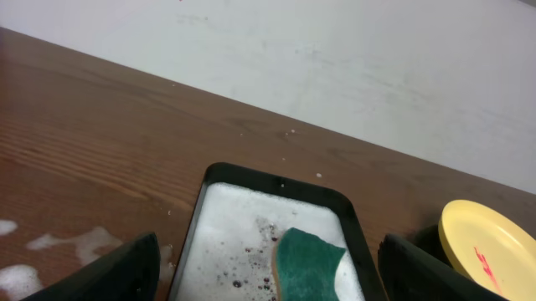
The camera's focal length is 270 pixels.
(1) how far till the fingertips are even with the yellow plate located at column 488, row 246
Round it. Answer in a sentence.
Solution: It's 22 cm.
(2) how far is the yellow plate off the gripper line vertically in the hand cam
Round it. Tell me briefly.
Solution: Approximately 22 cm down.
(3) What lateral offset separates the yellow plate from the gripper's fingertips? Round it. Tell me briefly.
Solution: 31 cm right.
